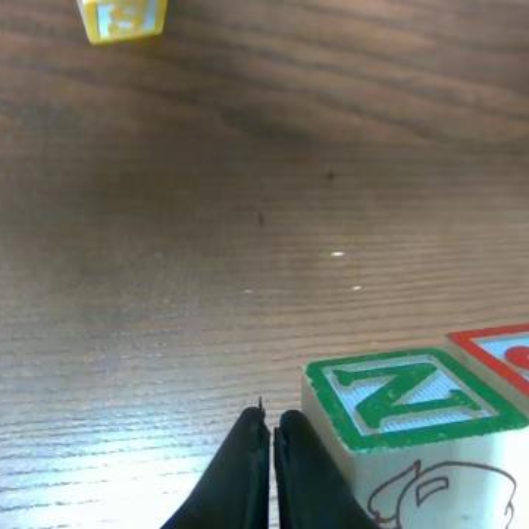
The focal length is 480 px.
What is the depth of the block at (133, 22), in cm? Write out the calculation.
Physical size ~ 3.0 cm
Opposite edges: (84, 22), (163, 22)
Apparent size = 163 - 84 = 79 px
Depth = focal length * physical size / apparent size = 480 * 3.0 / 79 = 18.2 cm
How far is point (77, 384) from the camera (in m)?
0.181
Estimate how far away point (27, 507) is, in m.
0.173
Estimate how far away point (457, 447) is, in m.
0.068
